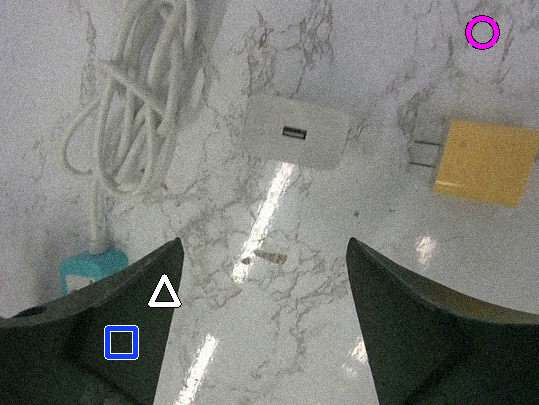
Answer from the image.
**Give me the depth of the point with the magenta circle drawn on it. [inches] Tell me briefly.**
Roughly 7.3 in from the viewpoint.

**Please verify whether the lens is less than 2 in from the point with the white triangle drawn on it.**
No.

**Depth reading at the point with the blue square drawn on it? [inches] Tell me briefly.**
Close to 3.5 in.

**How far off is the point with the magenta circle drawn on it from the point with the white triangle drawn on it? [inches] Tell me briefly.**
Looks like 8.5 in.

